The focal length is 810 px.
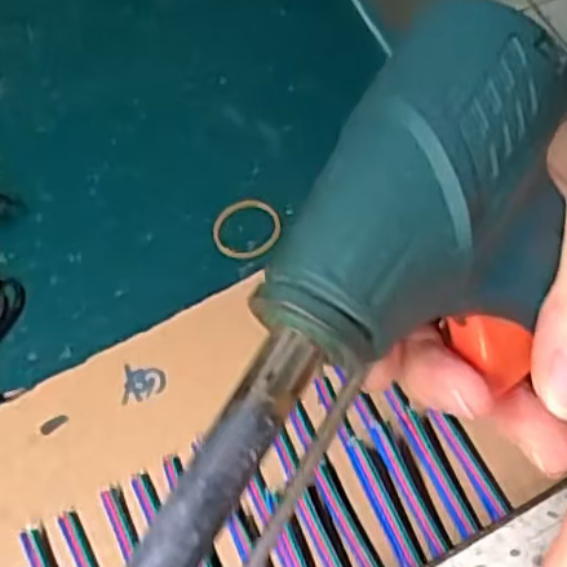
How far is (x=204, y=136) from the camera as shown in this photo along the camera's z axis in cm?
44.5

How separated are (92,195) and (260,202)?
8.5 cm

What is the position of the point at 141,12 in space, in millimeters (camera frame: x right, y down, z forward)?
(-76, -150, 489)

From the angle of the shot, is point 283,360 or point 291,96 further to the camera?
point 291,96

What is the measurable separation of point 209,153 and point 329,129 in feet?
0.207

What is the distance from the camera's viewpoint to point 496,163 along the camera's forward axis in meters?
0.173

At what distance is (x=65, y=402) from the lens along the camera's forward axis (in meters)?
0.328

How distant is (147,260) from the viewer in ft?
1.325

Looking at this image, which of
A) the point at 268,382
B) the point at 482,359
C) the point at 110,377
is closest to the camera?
the point at 268,382

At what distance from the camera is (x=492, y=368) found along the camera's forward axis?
0.201 m

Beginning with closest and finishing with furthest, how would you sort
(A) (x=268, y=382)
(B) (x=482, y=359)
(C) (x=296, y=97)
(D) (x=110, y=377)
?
1. (A) (x=268, y=382)
2. (B) (x=482, y=359)
3. (D) (x=110, y=377)
4. (C) (x=296, y=97)

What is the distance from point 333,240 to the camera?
0.548 feet

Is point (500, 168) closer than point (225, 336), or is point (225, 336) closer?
point (500, 168)

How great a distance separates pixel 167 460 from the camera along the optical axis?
30.6 cm

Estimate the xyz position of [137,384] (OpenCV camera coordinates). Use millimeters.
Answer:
(-56, 40, 326)

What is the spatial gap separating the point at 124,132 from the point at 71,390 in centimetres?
17.2

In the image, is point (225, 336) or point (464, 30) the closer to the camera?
point (464, 30)

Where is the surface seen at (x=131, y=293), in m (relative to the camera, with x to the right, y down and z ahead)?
(-0.070, 0.006, 0.398)

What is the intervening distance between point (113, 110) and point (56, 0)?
96mm

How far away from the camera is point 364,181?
0.172 metres

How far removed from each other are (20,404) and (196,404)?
0.231ft

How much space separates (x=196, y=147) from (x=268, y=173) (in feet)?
0.142

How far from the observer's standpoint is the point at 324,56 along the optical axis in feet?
1.520
